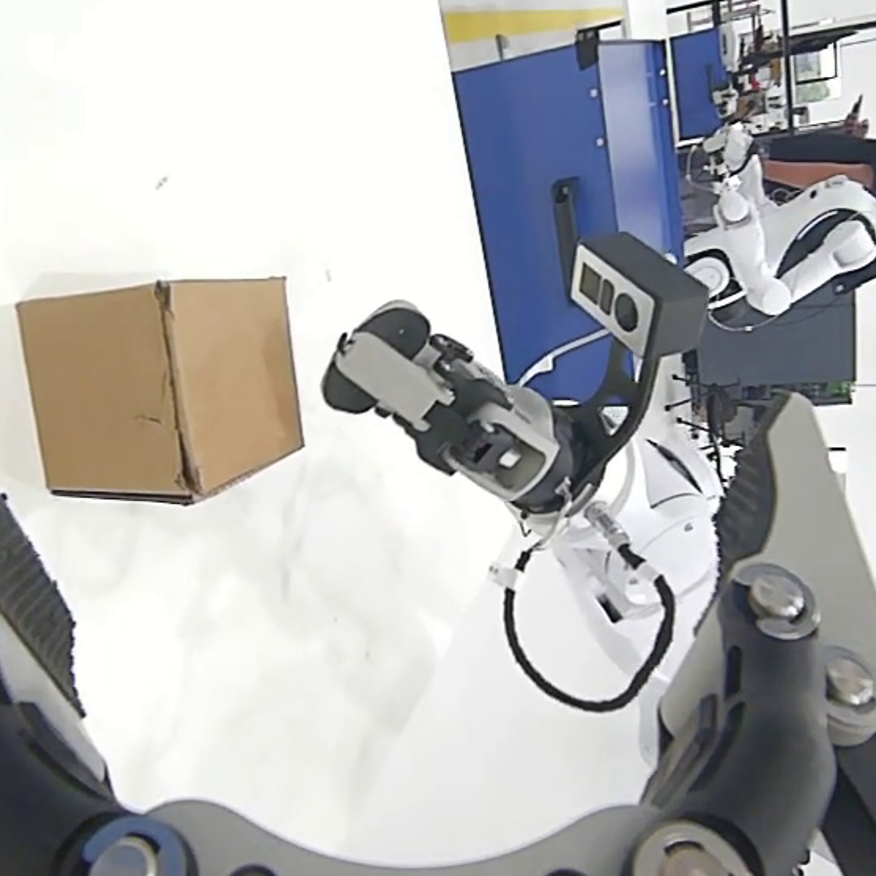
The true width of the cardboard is 4.3 inches.
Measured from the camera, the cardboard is 11.1 inches away.
